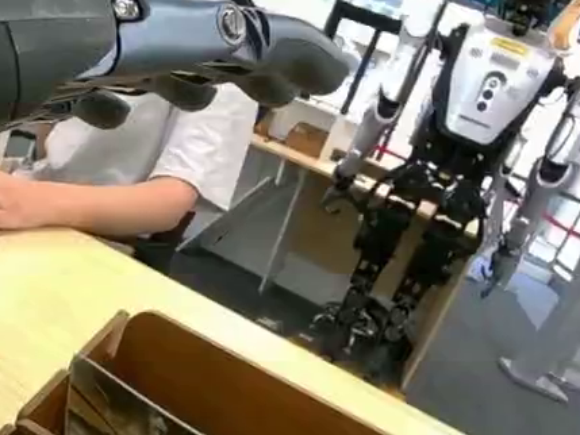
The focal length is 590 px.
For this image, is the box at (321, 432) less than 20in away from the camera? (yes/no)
Yes
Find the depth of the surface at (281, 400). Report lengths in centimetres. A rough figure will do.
It's 19cm away.
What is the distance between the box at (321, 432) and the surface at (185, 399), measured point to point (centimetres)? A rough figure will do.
It comes to 5cm.
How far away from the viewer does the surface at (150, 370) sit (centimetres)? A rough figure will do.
Somewhere near 20cm.
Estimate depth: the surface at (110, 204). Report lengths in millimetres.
I'd estimate 655mm.
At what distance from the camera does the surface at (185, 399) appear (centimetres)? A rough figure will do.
Around 20cm.
